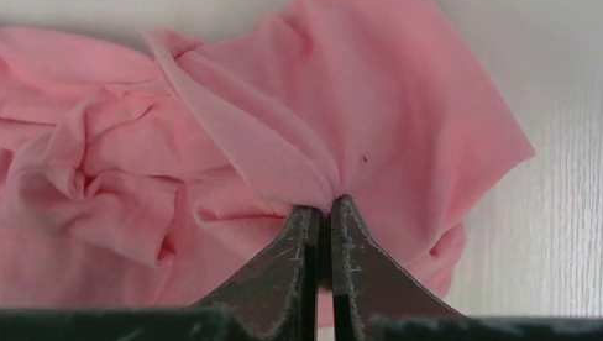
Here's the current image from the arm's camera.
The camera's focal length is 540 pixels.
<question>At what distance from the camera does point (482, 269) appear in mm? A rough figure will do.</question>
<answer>Roughly 245 millimeters</answer>
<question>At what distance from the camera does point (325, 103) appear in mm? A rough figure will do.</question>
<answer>Roughly 222 millimeters</answer>
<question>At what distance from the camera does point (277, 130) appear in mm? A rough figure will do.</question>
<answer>Roughly 211 millimeters</answer>
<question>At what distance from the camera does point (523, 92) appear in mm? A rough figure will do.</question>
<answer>Roughly 232 millimeters</answer>
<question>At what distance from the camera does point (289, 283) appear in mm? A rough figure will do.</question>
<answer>Roughly 87 millimeters</answer>
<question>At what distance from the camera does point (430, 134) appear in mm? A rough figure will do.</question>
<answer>Roughly 219 millimeters</answer>
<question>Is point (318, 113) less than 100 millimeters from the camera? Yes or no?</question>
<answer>No</answer>
